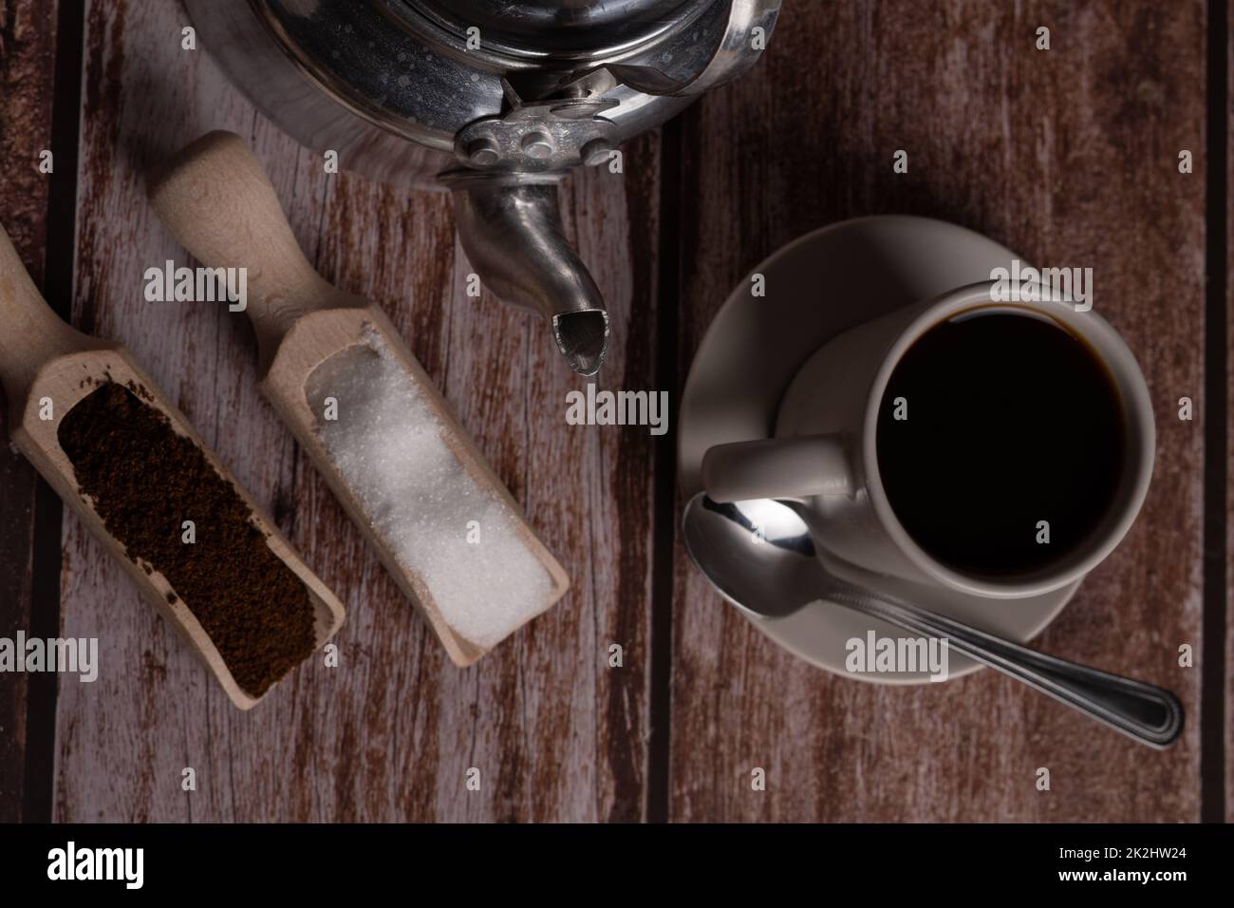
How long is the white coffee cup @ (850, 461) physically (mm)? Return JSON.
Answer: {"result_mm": 104}
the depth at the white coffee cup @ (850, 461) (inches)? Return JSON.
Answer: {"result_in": 14.7}
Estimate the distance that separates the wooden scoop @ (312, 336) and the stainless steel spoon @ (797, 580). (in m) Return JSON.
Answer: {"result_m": 0.139}
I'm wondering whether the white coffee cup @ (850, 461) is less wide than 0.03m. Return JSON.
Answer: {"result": false}
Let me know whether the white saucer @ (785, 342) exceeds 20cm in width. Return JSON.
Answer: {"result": false}
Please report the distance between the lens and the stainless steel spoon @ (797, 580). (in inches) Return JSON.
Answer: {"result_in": 16.7}
